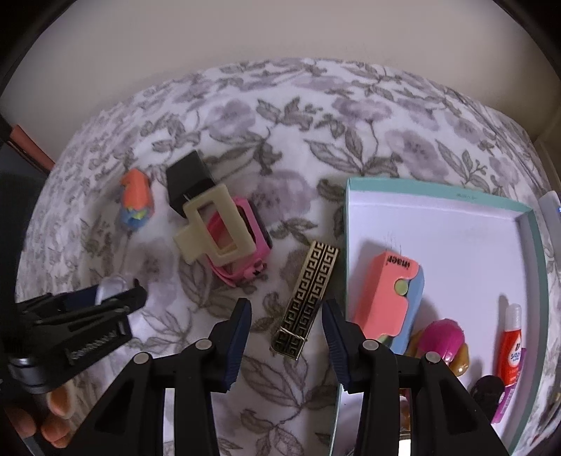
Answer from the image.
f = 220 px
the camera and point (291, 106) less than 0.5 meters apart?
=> yes
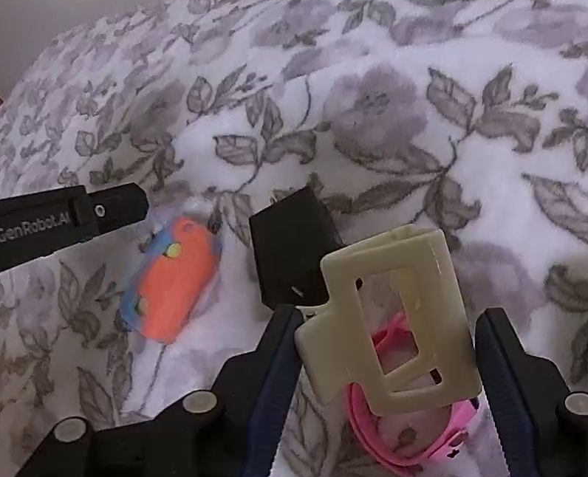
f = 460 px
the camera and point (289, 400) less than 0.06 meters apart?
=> no
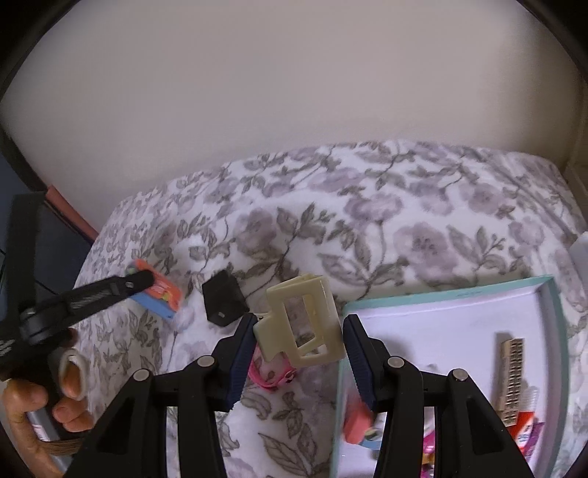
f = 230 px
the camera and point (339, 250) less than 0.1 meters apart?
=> no
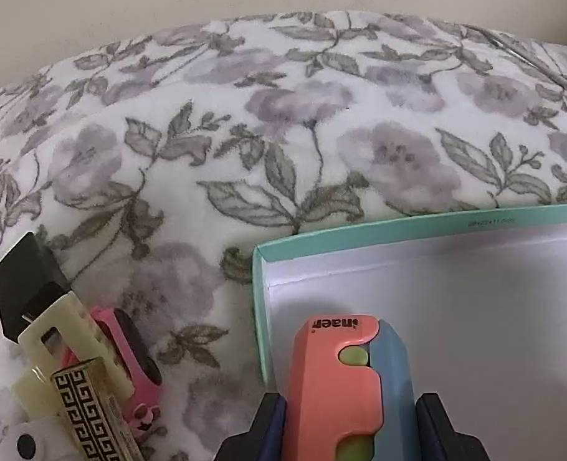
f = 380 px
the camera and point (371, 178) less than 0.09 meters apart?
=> no
